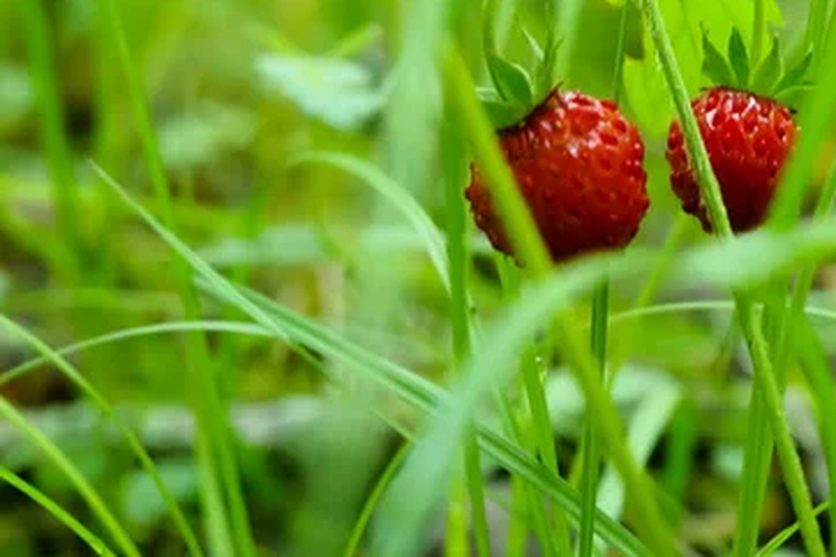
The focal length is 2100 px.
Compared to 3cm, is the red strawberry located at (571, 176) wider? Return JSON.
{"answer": false}

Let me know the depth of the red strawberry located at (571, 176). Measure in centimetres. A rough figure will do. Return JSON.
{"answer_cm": 15}

